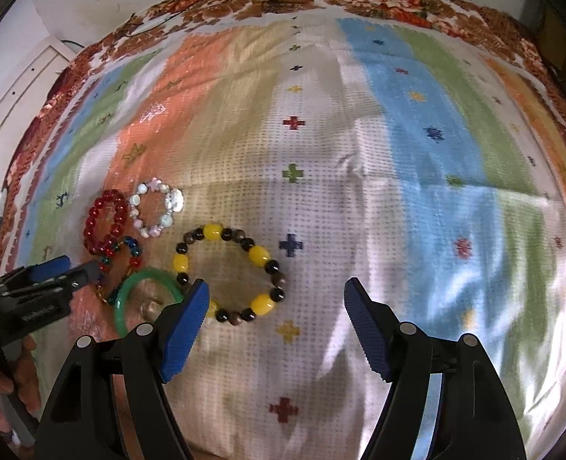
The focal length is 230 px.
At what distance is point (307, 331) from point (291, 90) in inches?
9.18

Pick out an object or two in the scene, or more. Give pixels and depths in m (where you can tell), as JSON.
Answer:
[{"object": "pale pastel bracelet", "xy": [156, 211]}, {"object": "striped cloth", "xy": [432, 205], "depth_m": 0.158}, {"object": "multicolour bead string", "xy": [124, 256]}, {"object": "red bead bracelet", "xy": [105, 220]}, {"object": "yellow-and-black bead bracelet", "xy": [228, 273]}, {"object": "green bangle", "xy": [141, 300]}]

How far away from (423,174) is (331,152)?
0.081m

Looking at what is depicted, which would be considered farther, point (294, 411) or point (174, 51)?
point (174, 51)

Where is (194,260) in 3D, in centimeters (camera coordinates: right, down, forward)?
(-6.7, 2.3, 16.7)

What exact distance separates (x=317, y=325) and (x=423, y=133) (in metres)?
0.198

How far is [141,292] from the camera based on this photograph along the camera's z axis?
0.535 ft

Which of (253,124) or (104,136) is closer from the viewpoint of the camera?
(253,124)

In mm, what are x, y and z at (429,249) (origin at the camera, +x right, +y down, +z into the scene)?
(109, 15, 148)

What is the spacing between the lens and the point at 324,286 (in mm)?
148

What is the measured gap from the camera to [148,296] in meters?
0.161

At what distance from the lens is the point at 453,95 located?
205 millimetres

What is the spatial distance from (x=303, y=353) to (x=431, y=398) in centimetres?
10.5

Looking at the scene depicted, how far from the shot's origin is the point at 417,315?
13.4 cm

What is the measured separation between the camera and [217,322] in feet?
0.490

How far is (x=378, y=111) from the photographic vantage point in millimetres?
191

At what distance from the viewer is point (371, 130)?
0.183 m

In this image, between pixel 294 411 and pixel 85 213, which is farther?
pixel 85 213
